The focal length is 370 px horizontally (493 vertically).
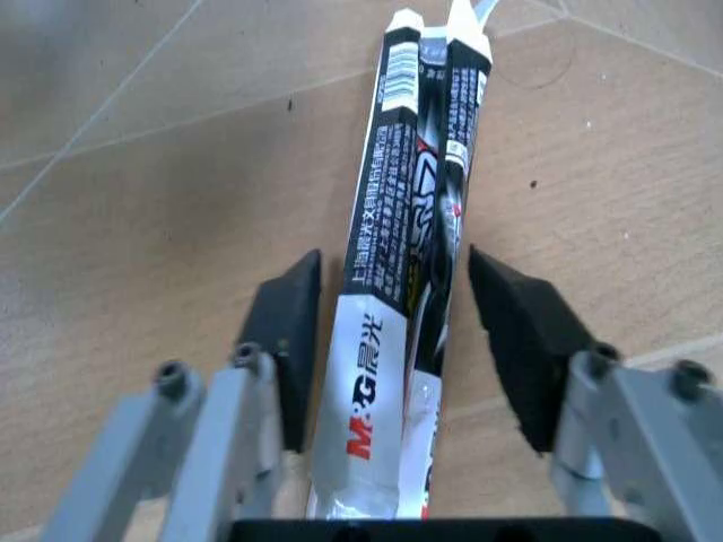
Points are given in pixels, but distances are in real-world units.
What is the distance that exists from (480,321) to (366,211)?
50 millimetres

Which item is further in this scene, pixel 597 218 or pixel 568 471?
pixel 597 218

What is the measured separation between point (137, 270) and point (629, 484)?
7.31 inches

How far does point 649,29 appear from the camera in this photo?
7.22 inches

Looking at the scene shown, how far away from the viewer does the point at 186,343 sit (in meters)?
0.15

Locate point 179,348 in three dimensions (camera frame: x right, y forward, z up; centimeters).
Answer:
(-7.5, 15.2, -2.3)

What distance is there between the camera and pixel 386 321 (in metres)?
0.11

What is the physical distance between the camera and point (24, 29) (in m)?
0.24

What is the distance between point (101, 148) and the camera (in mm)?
197

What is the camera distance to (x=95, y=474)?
0.211ft

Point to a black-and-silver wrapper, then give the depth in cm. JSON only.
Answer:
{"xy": [394, 260], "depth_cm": 11.8}

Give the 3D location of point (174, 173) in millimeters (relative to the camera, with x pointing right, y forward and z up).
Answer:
(-93, 185, 39)

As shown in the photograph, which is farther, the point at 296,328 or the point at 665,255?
the point at 665,255

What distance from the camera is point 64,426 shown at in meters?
0.15

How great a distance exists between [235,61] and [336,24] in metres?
0.06

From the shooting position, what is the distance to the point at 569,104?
0.17m

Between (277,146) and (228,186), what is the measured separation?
2.9cm

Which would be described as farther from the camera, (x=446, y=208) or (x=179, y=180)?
(x=179, y=180)
